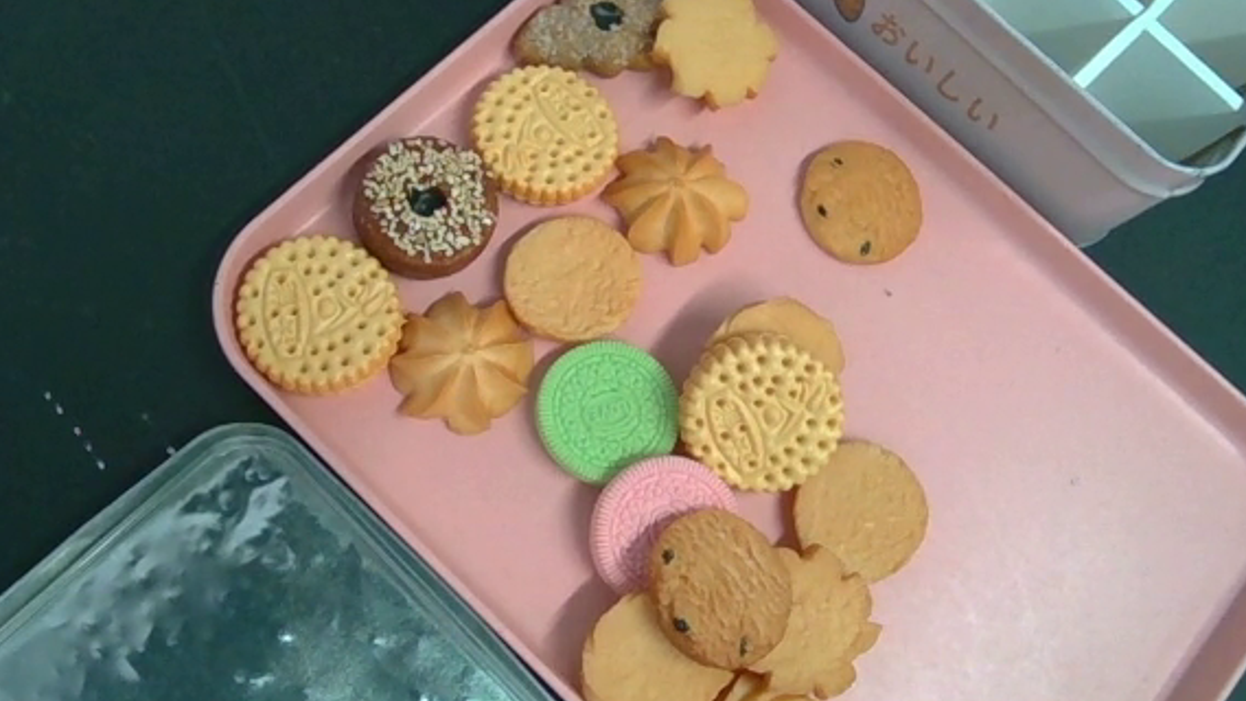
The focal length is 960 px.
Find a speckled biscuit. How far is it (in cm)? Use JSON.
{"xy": [712, 564], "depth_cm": 26.2}
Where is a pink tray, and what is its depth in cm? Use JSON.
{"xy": [1080, 607], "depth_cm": 29.2}
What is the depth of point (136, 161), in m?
0.301
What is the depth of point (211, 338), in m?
0.289
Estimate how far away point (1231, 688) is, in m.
0.279
